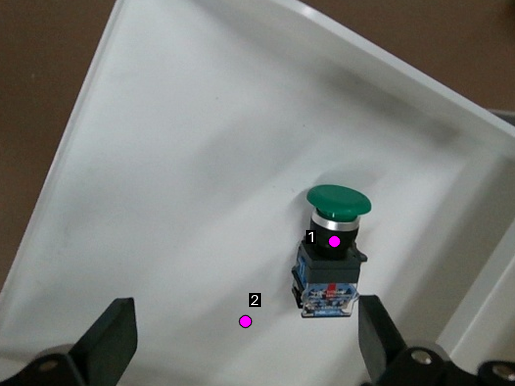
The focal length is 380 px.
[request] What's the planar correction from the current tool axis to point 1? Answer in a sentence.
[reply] Pointing the fingers straight at point 1 calls for a shift of 48 millimetres to the right and 8 millimetres up.
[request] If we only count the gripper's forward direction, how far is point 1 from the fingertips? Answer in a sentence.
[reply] The forward offset of point 1 from the gripper's fingertips along the gripper's axis is 61 millimetres.
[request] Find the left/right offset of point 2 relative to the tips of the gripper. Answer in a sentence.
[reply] To be in line with point 2, the fingertips should slide 7 millimetres to the left.
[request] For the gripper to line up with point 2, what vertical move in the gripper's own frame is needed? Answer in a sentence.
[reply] For the arm to point straight at point 2, its up/down shift in the gripper's own frame is 58 millimetres down.
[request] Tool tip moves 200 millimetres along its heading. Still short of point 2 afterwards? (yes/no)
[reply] No
